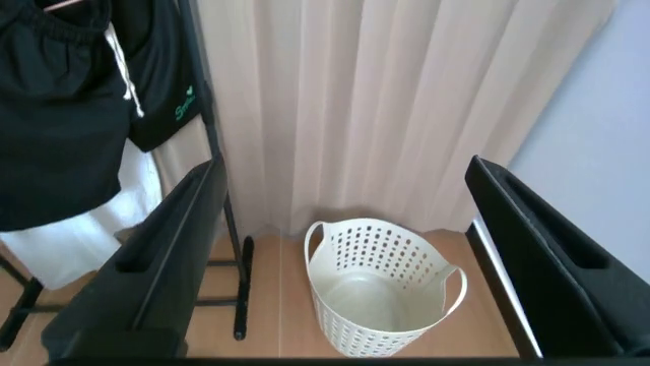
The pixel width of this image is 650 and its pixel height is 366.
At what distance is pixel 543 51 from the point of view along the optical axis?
909 mm

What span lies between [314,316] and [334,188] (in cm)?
48.2

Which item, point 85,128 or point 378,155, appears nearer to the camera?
point 85,128

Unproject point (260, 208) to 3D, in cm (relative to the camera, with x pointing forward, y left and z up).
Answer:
(135.1, 24.9, -10.4)

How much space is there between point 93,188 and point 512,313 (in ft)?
4.29

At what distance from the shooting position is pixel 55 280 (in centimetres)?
88.2

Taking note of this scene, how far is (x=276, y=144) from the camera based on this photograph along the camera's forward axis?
1113mm

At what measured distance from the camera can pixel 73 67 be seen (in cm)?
58.6

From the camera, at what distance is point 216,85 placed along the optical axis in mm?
937

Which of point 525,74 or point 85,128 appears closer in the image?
point 85,128

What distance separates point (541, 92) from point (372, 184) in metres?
0.62

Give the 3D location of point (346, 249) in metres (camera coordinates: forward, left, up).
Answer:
(1.232, -0.097, -0.248)

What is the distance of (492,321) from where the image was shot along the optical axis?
45.50 inches

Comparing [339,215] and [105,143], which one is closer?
[105,143]

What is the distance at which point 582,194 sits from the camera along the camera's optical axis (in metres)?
0.85

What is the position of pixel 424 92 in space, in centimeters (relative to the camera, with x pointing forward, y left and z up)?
(99.2, -31.4, 27.9)

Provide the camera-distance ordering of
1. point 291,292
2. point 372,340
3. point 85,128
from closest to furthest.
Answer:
point 85,128, point 372,340, point 291,292

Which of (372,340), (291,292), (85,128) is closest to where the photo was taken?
(85,128)

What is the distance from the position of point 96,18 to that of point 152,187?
600 mm

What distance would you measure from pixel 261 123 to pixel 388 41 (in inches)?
17.87

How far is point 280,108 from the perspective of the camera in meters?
1.01

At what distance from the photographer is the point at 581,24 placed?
84.2 cm

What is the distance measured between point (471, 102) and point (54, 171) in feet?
3.70
